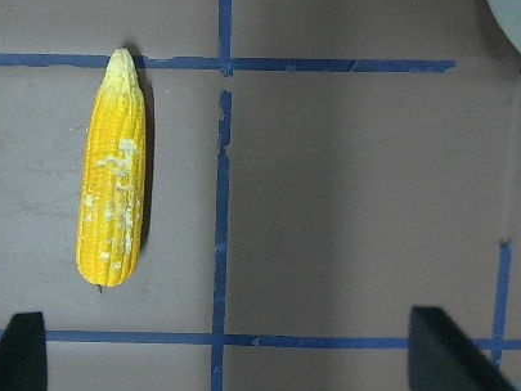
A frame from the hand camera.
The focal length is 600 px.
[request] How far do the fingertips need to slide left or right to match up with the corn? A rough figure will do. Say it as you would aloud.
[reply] Six centimetres to the left.
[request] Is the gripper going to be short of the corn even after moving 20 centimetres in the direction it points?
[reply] Yes.
